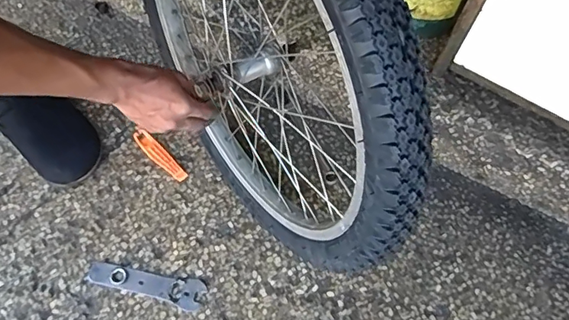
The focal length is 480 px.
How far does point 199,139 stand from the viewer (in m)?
0.770

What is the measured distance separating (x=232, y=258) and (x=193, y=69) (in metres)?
0.280

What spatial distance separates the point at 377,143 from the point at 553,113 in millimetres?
427

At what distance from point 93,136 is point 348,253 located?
19.04 inches

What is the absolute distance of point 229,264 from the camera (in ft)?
2.224

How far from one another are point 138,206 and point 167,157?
0.089 meters

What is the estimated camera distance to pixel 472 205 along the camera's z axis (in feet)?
2.431

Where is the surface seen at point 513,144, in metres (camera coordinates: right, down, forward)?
(0.329, -0.023, 0.685)

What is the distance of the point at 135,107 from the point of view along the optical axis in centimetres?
58.7

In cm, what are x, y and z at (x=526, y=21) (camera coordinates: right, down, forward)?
(29.3, -16.8, 57.6)

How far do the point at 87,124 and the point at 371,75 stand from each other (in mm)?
575

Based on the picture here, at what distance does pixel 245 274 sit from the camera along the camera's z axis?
26.49 inches

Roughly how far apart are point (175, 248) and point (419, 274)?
0.354 meters

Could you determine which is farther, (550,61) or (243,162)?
(243,162)

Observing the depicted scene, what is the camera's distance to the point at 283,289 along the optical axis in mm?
668

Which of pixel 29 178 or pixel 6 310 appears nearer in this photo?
pixel 6 310

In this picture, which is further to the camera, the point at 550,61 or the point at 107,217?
the point at 107,217

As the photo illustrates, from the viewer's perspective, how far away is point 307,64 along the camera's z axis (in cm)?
74.9

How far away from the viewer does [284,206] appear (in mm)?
631

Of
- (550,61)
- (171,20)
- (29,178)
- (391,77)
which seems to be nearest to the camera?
(391,77)

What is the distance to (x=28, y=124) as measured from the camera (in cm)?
70.3

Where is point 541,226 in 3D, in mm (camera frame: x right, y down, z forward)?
(395, 102, 731)

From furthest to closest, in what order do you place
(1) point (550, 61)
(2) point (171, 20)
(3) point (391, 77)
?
(2) point (171, 20) → (1) point (550, 61) → (3) point (391, 77)
